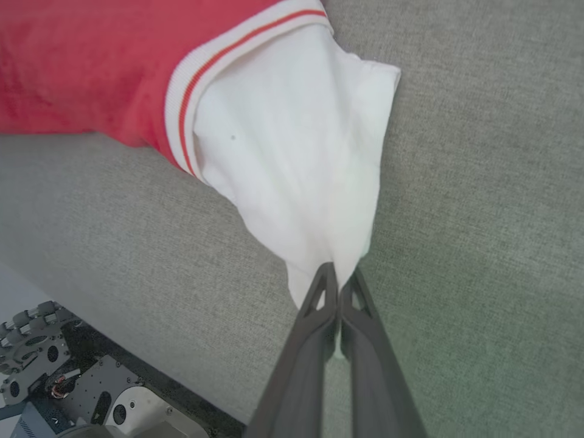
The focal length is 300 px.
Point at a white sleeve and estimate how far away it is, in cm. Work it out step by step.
Pixel: (295, 105)
Endpoints: (238, 209), (392, 97)
Apparent size = √((392 − 238)² + (209 − 97)²) = 190 px
Physical size ≈ 7.8 cm
Depth = focal length × physical size ÷ apparent size = 300 × 7.8 ÷ 190 = 12.3 cm
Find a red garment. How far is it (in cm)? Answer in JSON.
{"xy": [60, 66], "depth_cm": 14.7}
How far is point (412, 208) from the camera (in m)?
0.137
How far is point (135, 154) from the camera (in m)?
0.179
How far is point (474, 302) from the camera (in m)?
0.127
